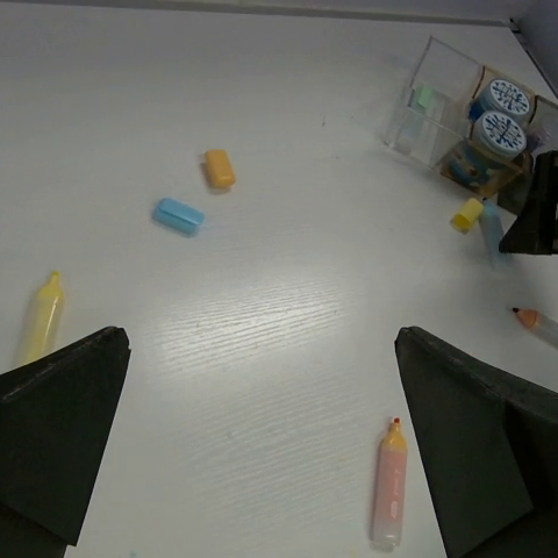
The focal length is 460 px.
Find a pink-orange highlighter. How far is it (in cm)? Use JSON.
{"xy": [392, 483], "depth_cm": 37.6}
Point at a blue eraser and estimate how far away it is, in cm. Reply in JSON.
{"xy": [179, 215], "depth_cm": 42.0}
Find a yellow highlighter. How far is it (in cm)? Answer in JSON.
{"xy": [41, 316], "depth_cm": 34.9}
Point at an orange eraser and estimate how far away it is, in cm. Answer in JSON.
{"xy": [219, 169], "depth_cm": 45.6}
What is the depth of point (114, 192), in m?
0.427
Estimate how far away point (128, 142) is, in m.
0.456
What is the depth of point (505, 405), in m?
0.082
